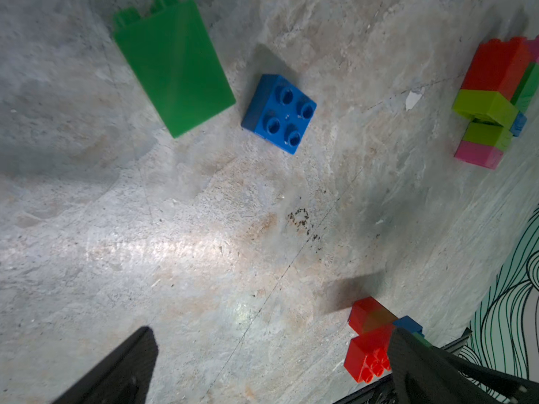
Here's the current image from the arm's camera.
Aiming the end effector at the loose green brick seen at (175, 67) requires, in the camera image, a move up.
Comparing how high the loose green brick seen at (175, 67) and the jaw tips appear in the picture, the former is higher.
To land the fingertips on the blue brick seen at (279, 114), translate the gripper 4 mm to the right, 64 mm up and 80 mm forward.
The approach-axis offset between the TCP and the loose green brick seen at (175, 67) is 44 mm.
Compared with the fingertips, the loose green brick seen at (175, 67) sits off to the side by 38 mm to the left.
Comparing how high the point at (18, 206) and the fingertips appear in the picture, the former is higher.
